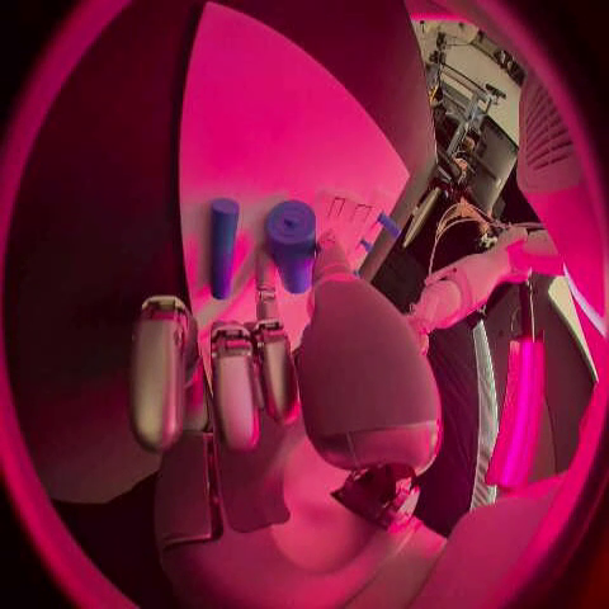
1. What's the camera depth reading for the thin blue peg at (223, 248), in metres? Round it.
0.08 meters.
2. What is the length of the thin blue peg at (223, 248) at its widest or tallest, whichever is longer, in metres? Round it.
0.05 meters.
